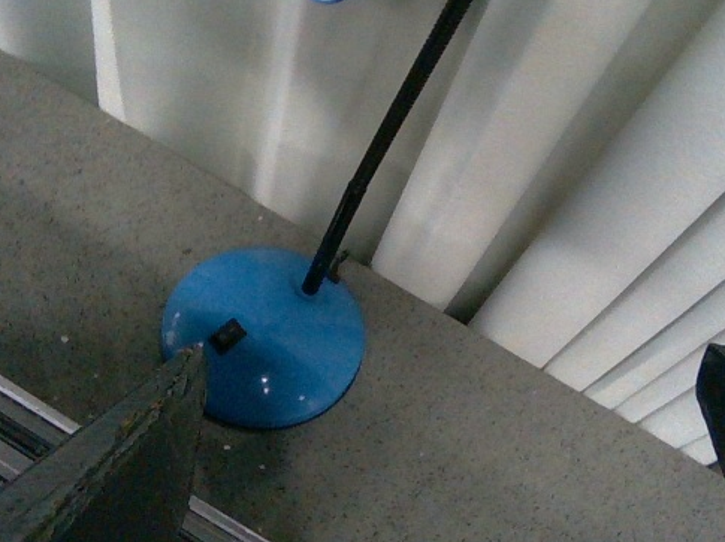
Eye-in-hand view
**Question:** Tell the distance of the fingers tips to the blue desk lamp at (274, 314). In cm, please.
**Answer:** 31.8 centimetres, roughly.

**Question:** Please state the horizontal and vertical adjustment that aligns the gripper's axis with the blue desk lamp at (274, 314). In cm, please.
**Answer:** The gripper should go 9.2 centimetres left and 18.1 centimetres down.

